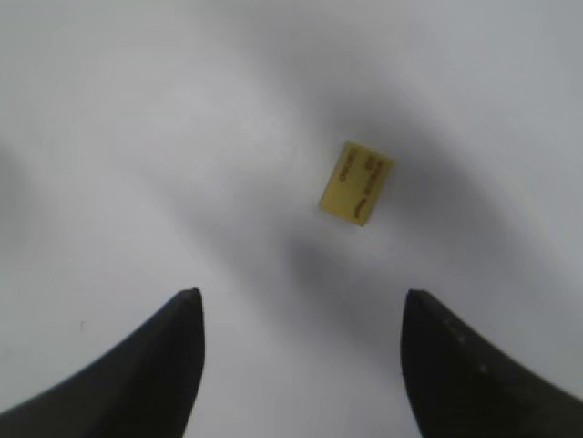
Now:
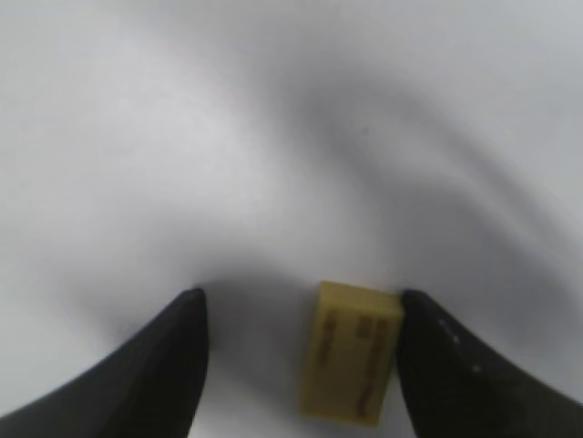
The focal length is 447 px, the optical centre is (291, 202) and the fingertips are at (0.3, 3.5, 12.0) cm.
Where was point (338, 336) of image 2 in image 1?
[354, 165]
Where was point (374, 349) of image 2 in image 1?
[372, 177]
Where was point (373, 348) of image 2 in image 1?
[372, 176]
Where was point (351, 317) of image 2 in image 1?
[364, 155]
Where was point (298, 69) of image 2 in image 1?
out of view
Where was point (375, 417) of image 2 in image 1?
[364, 220]
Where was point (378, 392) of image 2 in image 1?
[369, 204]
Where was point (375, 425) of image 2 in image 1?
[363, 225]
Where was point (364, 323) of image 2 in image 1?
[370, 161]
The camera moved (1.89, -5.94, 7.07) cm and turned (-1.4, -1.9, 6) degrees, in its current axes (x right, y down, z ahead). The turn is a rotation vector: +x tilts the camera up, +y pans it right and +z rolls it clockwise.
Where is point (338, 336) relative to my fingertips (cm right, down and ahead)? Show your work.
In image 1: (354, 165)
Lens distortion: small
With the camera's turn undone = (354, 165) rotated by (1.4, 1.9, -6) degrees = (365, 147)
Parallax in y = 147 - 336 = -189 px
Pixels from centre = 147 - 202 = -55 px
Depth = (focal length * move down - pixels from centre * move ahead) / parallax = (447 * (-5.94) - (-55) * 7.07) / (-189) = (-2655.18 - (-388.85)) / (-189) = -2266.33 / (-189) = 12.0 cm
Right of the camera = (x - centre x) * depth / focal length = (338 - 291) * 12.0 / 447 = 1.3 cm
Down from the camera = (y - centre y) * depth / focal length = (336 - 202) * 12.0 / 447 = 3.6 cm
From the fingertips = (right, down, depth) - fingertips = (1.3, 3.6, 12.0) - (0.3, 3.5, 12.0) = (1.0, 0.1, 0.0) cm
If I closed now, would that point be between the fingertips? yes
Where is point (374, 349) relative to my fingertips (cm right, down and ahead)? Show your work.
In image 1: (372, 177)
Lens distortion: small
With the camera's turn undone = (372, 177) rotated by (1.4, 1.9, -6) degrees = (384, 157)
Parallax in y = 157 - 349 = -192 px
Pixels from centre = 157 - 202 = -45 px
Depth = (focal length * move down - pixels from centre * move ahead) / parallax = (447 * (-5.94) - (-45) * 7.07) / (-192) = (-2655.18 - (-318.15)) / (-192) = -2337.03 / (-192) = 12.2 cm
Right of the camera = (x - centre x) * depth / focal length = (374 - 291) * 12.2 / 447 = 2.3 cm
Down from the camera = (y - centre y) * depth / focal length = (349 - 202) * 12.2 / 447 = 4.0 cm
From the fingertips = (right, down, depth) - fingertips = (2.3, 4.0, 12.2) - (0.3, 3.5, 12.0) = (2.0, 0.5, 0.2) cm
If I closed now, would that point be between the fingertips? yes
